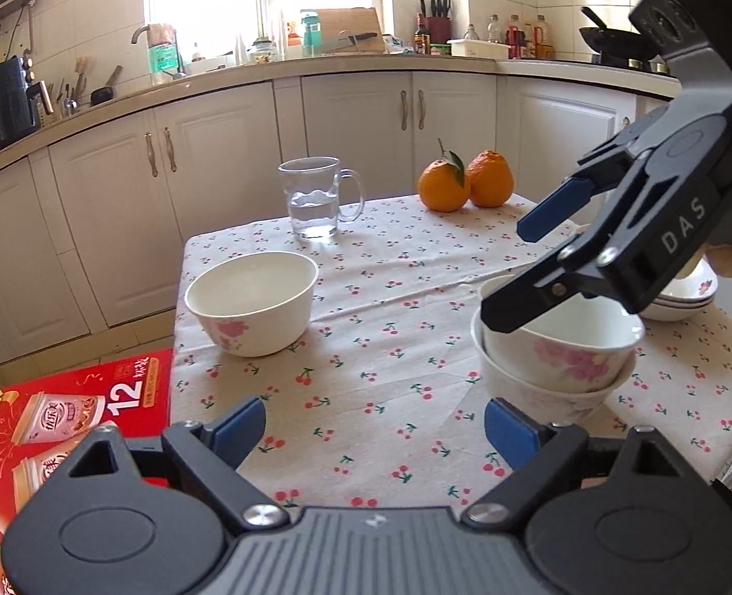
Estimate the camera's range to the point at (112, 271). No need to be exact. That's 108 cm.
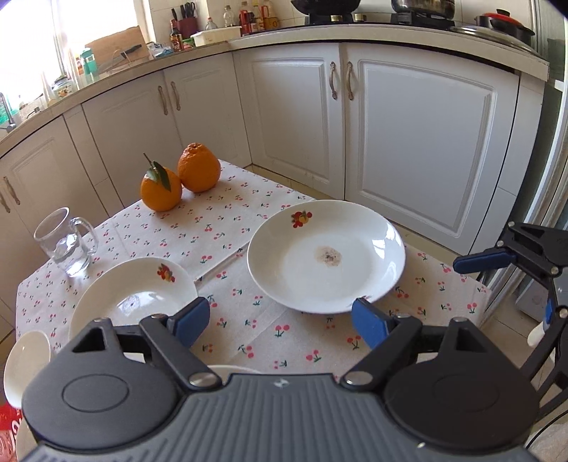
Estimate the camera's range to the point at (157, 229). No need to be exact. That's 41 cm.
